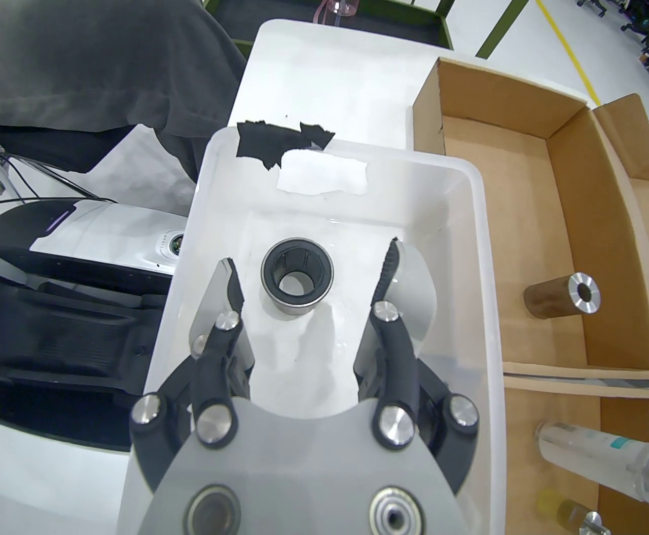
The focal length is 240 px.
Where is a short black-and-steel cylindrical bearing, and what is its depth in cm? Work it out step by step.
Location: (296, 303)
Endpoints: (269, 297), (324, 249)
Size in the image = √((324 − 269)² + (297 − 249)²) = 73 px
True size ≈ 5.2 cm
Depth = focal length × true size ÷ size in the image = 240 × 5.2 ÷ 73 = 17.1 cm
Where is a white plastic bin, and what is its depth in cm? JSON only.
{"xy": [481, 242], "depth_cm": 16.2}
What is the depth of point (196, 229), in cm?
14.7
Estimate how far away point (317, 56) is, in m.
0.340
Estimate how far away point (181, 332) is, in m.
0.134
